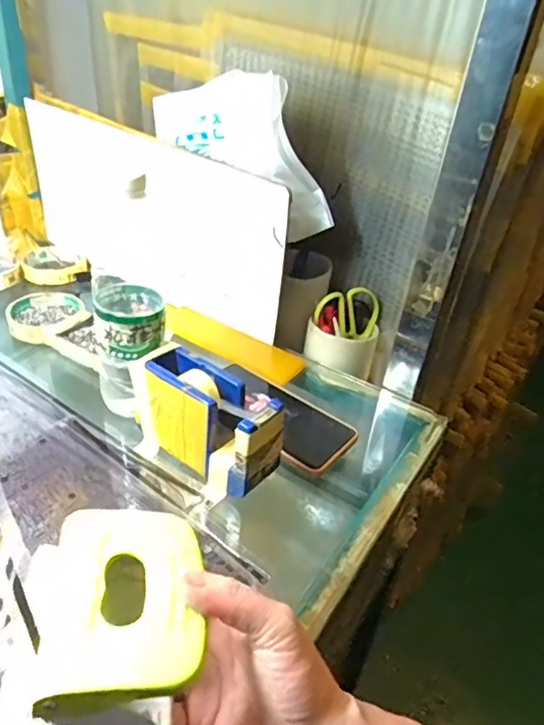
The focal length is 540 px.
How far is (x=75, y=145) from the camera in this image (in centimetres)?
70.2

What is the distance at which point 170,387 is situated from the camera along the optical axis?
17.40 inches

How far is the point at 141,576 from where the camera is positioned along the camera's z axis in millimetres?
267

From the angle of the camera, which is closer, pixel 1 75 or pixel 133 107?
pixel 1 75

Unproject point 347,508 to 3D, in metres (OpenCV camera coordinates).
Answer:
(0.093, 0.181, 0.670)

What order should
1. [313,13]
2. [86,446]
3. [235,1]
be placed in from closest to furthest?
1. [86,446]
2. [313,13]
3. [235,1]

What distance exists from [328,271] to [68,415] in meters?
0.36

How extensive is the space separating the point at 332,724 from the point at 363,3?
2.052 ft

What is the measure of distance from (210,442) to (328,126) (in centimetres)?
41.0

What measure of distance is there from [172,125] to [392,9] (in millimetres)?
262

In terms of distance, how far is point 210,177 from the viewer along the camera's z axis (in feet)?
1.96

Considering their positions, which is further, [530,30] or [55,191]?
[55,191]

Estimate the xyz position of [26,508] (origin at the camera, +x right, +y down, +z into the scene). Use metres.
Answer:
(-0.189, 0.113, 0.418)

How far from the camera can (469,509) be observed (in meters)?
1.40

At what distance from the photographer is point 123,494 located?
1.436 ft

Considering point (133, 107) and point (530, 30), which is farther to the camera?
point (133, 107)

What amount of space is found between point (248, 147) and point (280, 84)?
0.244 ft

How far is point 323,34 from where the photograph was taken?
604mm

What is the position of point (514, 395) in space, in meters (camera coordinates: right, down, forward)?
(0.568, 0.077, 1.267)

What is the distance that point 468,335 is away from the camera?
2.039 ft

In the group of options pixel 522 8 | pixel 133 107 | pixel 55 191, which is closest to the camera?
pixel 522 8

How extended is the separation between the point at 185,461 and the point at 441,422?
27.1 centimetres

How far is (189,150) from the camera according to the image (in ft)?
1.99
